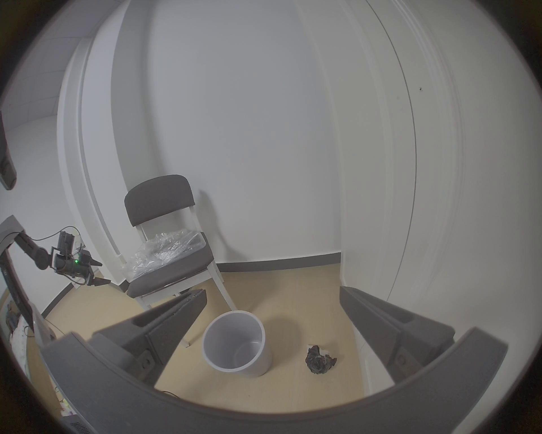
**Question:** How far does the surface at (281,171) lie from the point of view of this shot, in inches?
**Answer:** That's 29.4 in.

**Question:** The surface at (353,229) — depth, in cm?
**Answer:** Close to 43.3 cm.

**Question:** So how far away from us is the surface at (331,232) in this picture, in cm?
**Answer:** 84.2 cm or so.

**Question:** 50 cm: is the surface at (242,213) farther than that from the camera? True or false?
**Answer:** true

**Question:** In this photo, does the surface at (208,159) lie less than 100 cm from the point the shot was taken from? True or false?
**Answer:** true

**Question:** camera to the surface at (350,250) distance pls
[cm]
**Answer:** The surface at (350,250) sits about 48.0 cm away.

